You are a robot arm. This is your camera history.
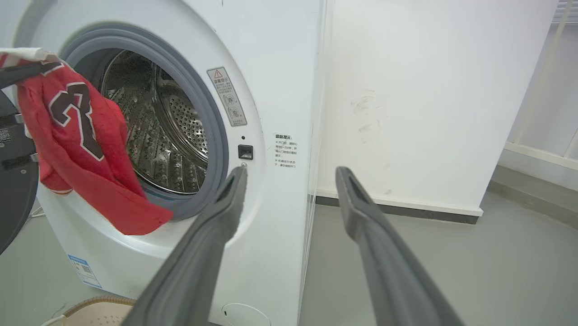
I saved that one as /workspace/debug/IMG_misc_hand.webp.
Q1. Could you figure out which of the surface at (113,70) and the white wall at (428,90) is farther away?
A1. white wall at (428,90)

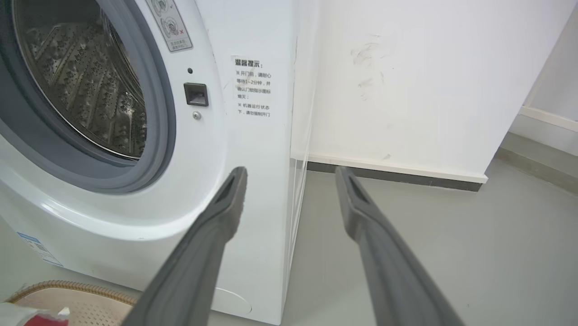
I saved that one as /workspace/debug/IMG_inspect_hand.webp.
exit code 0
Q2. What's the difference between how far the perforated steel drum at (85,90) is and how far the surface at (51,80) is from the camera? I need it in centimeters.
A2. 7.5

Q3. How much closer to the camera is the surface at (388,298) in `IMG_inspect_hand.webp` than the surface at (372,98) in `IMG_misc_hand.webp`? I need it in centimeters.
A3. 75.4

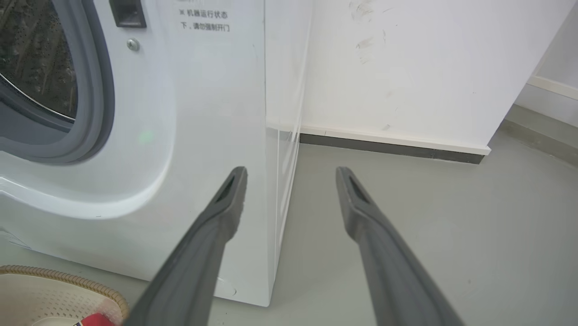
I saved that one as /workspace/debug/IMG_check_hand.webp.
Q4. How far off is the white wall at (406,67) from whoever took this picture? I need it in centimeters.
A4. 66.4

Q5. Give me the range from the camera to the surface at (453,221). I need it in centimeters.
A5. 61.2

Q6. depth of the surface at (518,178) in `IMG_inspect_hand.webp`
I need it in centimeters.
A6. 93.7

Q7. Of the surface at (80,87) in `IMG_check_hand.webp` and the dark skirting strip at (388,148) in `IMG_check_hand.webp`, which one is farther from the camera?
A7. dark skirting strip at (388,148) in `IMG_check_hand.webp`

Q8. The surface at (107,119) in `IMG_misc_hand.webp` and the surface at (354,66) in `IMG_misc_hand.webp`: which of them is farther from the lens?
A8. surface at (354,66) in `IMG_misc_hand.webp`

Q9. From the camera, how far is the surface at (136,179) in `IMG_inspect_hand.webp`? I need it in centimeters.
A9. 30.1

